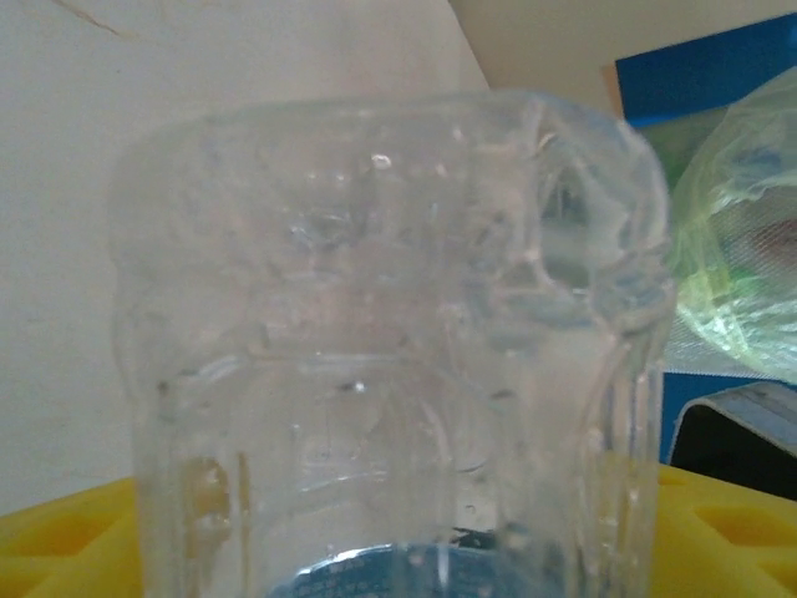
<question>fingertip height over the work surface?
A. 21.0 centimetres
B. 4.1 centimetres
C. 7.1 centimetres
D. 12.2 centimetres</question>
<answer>D. 12.2 centimetres</answer>
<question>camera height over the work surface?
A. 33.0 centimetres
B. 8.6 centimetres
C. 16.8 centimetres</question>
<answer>C. 16.8 centimetres</answer>
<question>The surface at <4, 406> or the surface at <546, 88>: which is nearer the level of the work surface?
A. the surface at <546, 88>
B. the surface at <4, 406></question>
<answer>B. the surface at <4, 406></answer>
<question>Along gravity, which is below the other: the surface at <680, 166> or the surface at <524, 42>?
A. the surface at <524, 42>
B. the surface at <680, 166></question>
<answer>A. the surface at <524, 42></answer>
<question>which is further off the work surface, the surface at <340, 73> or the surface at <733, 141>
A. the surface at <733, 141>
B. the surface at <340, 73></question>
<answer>A. the surface at <733, 141></answer>
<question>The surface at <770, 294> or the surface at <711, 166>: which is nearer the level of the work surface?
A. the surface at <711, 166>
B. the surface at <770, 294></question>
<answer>A. the surface at <711, 166></answer>
